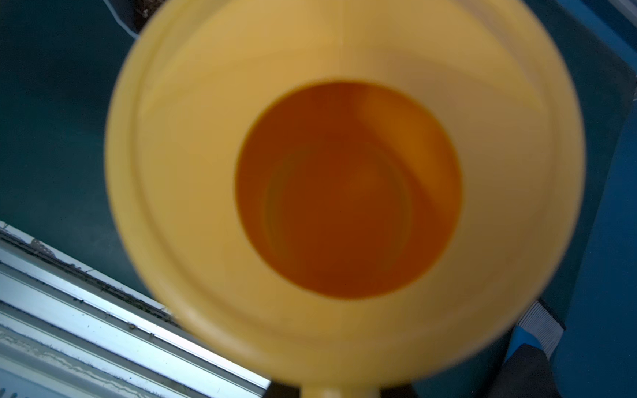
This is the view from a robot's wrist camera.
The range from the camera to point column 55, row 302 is 11.0 inches.
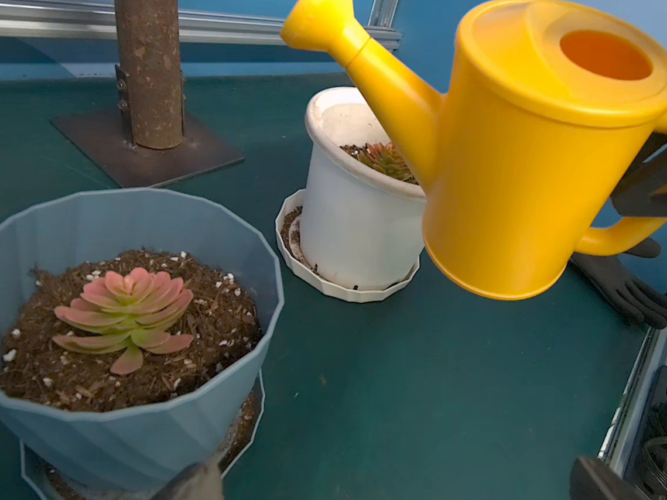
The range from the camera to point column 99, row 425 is 6.6 inches.
